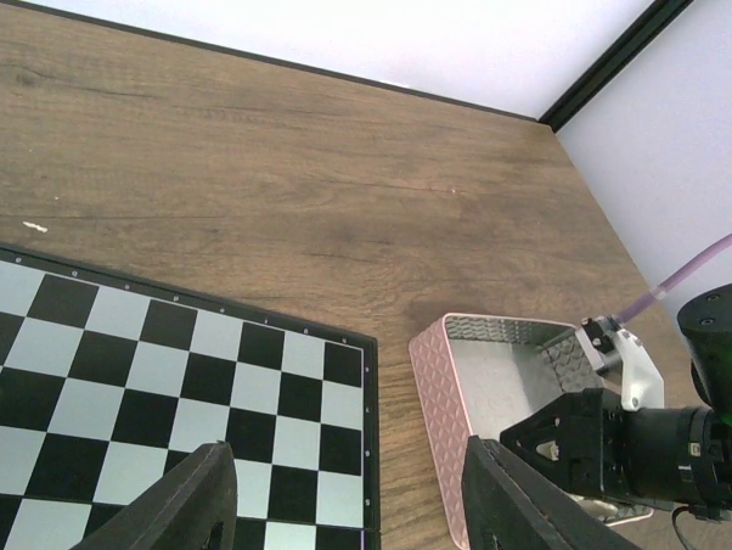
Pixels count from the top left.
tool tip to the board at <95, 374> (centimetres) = 23.4
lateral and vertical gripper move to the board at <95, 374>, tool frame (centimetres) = left by 14.8, then down by 8.6
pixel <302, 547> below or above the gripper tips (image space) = below
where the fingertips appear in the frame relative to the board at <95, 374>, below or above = below
